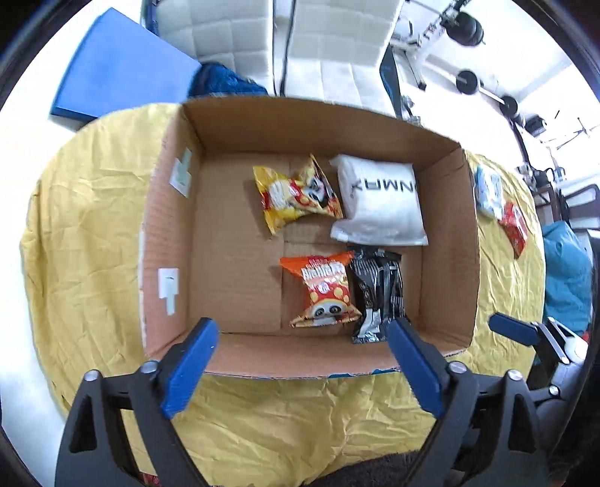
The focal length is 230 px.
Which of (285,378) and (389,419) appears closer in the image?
(285,378)

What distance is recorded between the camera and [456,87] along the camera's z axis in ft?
4.293

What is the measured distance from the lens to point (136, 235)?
24.9 centimetres

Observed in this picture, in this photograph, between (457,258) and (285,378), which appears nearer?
(285,378)

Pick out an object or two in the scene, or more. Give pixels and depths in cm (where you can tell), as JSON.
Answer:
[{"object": "blue board", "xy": [120, 66]}, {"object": "teal bag", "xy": [566, 269]}, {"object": "black packet", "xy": [378, 295], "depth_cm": 25.4}, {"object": "white pouch", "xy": [378, 202], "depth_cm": 23.0}, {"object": "orange panda snack bag", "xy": [324, 290], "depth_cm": 22.8}, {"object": "yellow cloth", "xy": [300, 420], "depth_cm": 25.8}]

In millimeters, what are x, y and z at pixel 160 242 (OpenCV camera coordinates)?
(-129, -12, 184)

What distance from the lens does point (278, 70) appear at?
0.644 metres

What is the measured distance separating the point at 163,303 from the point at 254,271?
0.111m

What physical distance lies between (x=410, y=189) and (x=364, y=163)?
60 millimetres

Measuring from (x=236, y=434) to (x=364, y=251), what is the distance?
30.3cm

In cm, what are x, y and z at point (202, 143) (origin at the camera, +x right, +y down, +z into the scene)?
(-12.1, -13.7, 24.2)

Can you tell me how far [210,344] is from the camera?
10.2cm

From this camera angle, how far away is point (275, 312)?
26.3 cm

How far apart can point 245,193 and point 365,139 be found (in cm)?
15.6

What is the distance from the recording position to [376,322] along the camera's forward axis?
25.1cm

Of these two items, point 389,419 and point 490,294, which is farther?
point 490,294

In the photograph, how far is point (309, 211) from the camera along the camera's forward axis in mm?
253

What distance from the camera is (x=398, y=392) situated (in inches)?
10.87
